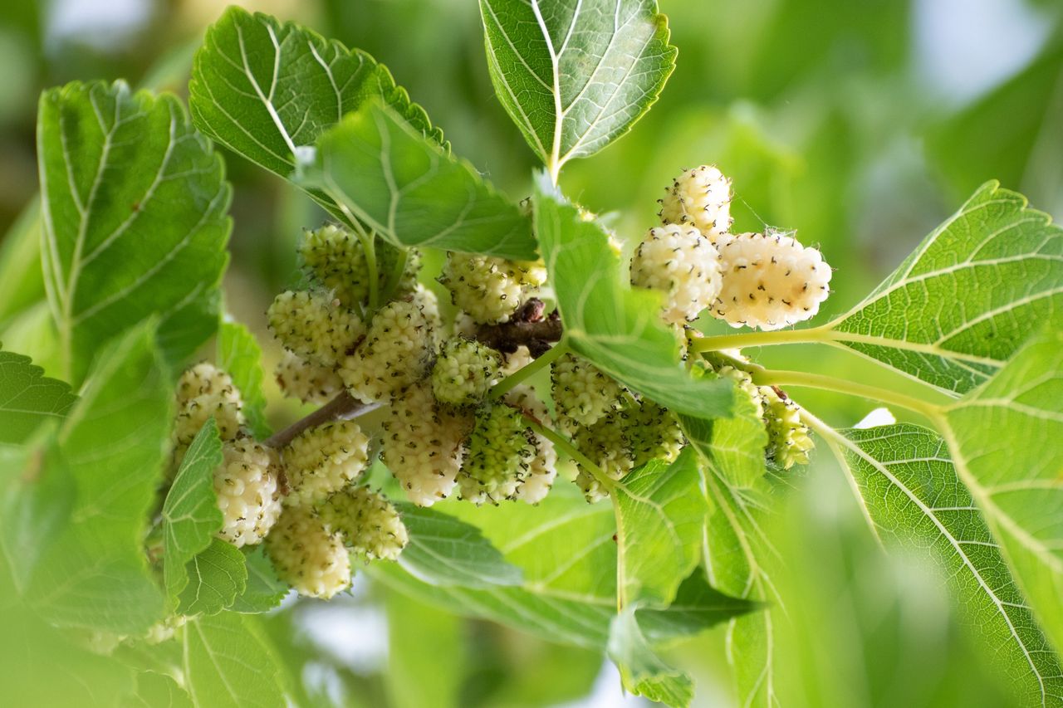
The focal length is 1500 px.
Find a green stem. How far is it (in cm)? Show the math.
Location: (846, 388)
Opposite edges: (755, 371), (940, 409)
Span in pixels = sqrt((940 - 755)^2 + (409 - 371)^2) = 189 px
True span ≈ 3.2 cm
Depth = focal length * true span / span in pixels = 1500 * 3.2 / 189 = 25.4 cm
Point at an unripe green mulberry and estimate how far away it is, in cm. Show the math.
Location: (423, 445)
Opposite edges: (418, 383), (429, 505)
Span in pixels = sqrt((429 - 418)^2 + (505 - 383)^2) = 122 px
True span ≈ 2.1 cm
Depth = focal length * true span / span in pixels = 1500 * 2.1 / 122 = 25.8 cm
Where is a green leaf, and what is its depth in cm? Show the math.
Location: (110, 492)
Opposite edges: (90, 627), (139, 326)
Span in pixels = sqrt((139 - 90)^2 + (627 - 326)^2) = 305 px
True span ≈ 4.1 cm
Depth = focal length * true span / span in pixels = 1500 * 4.1 / 305 = 20.2 cm
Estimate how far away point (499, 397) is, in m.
0.256
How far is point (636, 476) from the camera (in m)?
0.250
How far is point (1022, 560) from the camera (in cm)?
22.4
